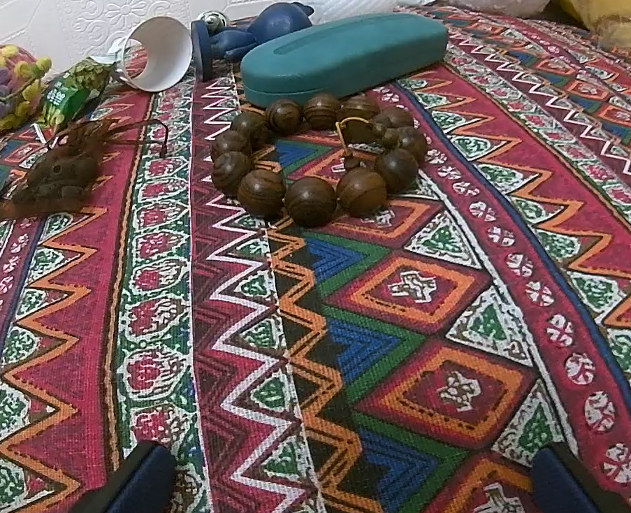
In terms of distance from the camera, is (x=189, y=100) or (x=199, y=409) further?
(x=189, y=100)

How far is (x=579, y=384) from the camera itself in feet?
0.347

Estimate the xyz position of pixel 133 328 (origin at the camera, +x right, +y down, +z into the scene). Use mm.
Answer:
(-62, 23, 135)

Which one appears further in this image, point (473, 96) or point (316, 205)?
point (473, 96)

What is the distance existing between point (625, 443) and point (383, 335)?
81 millimetres

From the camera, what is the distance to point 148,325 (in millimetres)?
136

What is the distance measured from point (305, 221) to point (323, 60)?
114mm

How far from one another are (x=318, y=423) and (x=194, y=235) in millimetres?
92

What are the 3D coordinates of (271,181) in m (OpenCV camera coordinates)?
(-0.017, -0.029, 0.164)

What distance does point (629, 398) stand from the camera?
0.325ft

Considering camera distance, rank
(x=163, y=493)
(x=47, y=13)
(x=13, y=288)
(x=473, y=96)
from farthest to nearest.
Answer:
(x=47, y=13), (x=473, y=96), (x=13, y=288), (x=163, y=493)

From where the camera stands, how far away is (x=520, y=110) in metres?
0.229

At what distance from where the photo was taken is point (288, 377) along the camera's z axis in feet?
0.388

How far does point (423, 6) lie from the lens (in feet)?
1.525

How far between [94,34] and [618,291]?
60.5 cm

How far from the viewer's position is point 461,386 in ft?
0.365

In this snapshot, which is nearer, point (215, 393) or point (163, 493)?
point (163, 493)

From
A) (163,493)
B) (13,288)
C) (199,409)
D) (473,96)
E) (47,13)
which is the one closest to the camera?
(163,493)

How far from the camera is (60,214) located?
189mm

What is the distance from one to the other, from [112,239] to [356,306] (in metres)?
0.108

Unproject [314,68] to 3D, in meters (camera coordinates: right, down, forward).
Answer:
(-0.002, -0.103, 0.218)

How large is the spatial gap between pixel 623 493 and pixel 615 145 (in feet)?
0.668

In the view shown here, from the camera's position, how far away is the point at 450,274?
0.140 metres
